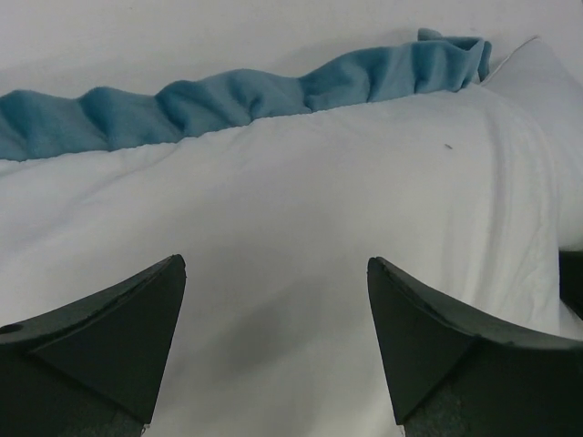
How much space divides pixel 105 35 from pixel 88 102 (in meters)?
0.106

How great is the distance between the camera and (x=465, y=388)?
0.220ft

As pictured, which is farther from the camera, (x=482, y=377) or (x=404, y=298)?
(x=404, y=298)

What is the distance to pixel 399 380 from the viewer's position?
107 millimetres

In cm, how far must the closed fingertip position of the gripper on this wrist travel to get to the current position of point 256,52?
27.4

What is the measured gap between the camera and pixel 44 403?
6.5 centimetres

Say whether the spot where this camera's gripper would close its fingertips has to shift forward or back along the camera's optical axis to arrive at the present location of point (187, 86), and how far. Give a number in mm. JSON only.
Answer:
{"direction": "forward", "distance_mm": 114}

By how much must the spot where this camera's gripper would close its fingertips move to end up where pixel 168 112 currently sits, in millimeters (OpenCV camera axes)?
(-86, -96, 114)

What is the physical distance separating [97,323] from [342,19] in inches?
15.29

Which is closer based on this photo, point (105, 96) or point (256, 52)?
point (105, 96)

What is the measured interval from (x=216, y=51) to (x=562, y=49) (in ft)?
1.423

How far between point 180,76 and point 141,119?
4.07 inches

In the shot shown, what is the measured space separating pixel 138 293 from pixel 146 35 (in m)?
0.308

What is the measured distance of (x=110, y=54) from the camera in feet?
1.050

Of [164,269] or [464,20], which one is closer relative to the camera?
[164,269]

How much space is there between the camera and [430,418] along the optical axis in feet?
0.275

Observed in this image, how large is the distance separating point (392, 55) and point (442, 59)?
0.178 feet

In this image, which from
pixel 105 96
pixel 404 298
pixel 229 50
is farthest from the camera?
pixel 229 50

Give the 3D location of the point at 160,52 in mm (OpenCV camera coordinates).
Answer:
(-121, -154, 331)

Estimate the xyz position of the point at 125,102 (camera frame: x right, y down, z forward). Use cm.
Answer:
(-11.9, -8.3, 25.4)

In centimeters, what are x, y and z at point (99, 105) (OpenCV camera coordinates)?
(-13.6, -8.0, 25.2)

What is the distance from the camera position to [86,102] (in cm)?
25.5

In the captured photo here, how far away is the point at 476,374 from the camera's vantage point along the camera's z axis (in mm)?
62

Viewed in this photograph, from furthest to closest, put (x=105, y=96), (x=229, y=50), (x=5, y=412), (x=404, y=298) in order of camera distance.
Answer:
(x=229, y=50), (x=105, y=96), (x=404, y=298), (x=5, y=412)

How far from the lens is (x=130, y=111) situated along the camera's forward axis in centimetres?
25.3

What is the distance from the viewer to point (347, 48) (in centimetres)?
37.7

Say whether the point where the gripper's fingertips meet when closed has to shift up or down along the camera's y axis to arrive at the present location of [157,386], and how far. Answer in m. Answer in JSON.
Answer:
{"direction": "down", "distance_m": 0.039}
